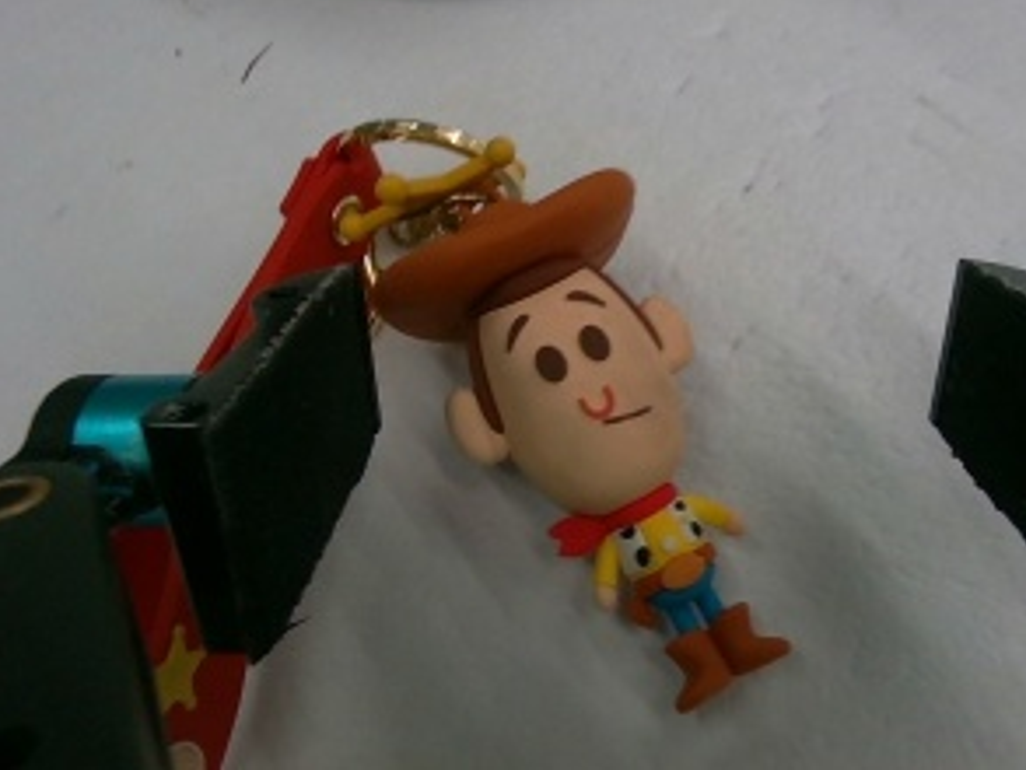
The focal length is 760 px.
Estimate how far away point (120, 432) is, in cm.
7.2
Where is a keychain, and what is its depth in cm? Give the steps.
Position in the image: (565, 411)
Opposite edges: (477, 204), (762, 662)
Apparent size = √((762 - 477)² + (662 - 204)²) = 539 px
Physical size ≈ 7.0 cm
Depth = focal length · physical size / apparent size = 760 · 7.0 / 539 = 9.9 cm
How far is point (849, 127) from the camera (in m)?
0.15
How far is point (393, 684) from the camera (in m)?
0.10
